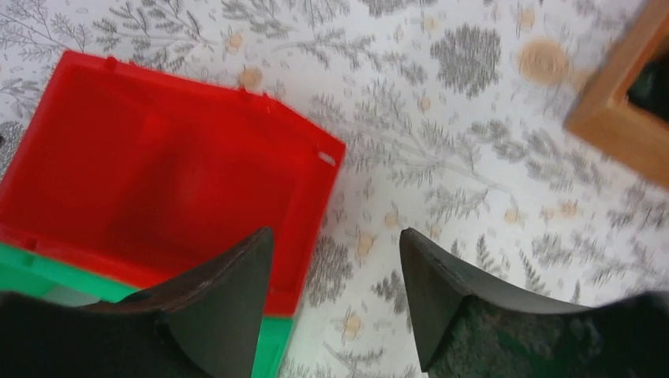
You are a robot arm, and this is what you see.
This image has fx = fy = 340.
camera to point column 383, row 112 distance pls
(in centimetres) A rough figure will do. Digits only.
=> 27
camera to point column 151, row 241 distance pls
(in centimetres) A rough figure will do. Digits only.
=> 26
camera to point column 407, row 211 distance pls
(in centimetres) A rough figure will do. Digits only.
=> 26
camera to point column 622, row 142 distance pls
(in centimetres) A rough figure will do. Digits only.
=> 23
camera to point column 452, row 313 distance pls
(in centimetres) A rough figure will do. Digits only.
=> 8
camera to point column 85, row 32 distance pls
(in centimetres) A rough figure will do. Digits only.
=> 30
